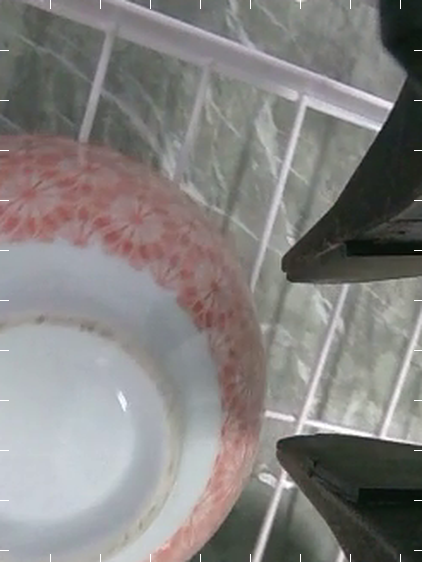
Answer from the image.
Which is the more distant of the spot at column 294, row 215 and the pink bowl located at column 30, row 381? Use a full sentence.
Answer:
Of the spot at column 294, row 215 and the pink bowl located at column 30, row 381, the one with the larger depth is the spot at column 294, row 215.
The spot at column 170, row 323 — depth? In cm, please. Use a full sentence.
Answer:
The estimated depth of the spot at column 170, row 323 from the camera is 12.5 cm.
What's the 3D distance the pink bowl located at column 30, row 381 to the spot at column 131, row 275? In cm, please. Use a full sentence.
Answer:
A straight line from the pink bowl located at column 30, row 381 to the spot at column 131, row 275 would be 2.6 cm long.
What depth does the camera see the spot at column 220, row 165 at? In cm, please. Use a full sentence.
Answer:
The spot at column 220, row 165 is at a depth of 22.3 cm.
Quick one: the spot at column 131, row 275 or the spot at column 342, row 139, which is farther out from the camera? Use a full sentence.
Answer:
In this photo, of the spot at column 342, row 139 and the spot at column 131, row 275, the more distant one is the spot at column 342, row 139.
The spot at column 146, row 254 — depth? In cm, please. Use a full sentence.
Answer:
The spot at column 146, row 254 lies at roughly 12.5 cm from the camera.
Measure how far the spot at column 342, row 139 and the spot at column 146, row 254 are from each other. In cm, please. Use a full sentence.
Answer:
Going straight from the spot at column 342, row 139 to the spot at column 146, row 254 covers 12.9 cm.
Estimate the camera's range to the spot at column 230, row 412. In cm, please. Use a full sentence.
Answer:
In camera coordinates, the spot at column 230, row 412 has a depth of 13.3 cm.
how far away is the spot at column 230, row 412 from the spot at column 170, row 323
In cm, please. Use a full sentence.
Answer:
A straight line from the spot at column 170, row 323 to the spot at column 230, row 412 would be 2.3 cm long.
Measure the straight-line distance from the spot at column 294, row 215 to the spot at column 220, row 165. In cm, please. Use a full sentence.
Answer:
The distance from the spot at column 294, row 215 to the spot at column 220, row 165 is 3.0 cm.
